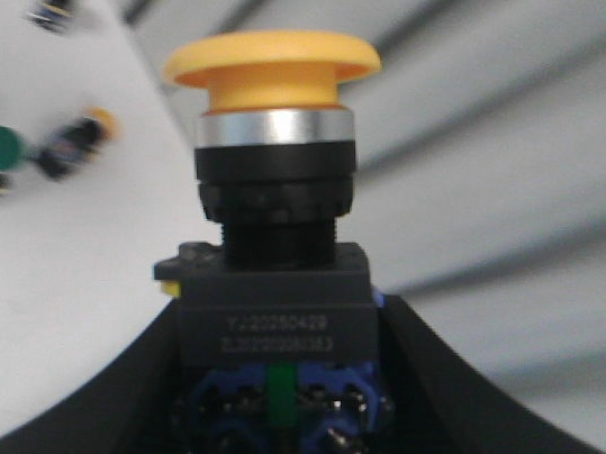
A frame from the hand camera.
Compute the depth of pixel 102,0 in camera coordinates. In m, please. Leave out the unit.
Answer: 0.627
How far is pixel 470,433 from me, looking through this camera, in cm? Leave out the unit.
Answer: 7.0
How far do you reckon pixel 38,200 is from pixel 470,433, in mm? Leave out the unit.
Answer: 494
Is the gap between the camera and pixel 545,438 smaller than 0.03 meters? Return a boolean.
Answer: false
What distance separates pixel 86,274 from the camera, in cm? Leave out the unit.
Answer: 49.8
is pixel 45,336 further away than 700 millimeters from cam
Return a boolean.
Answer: false
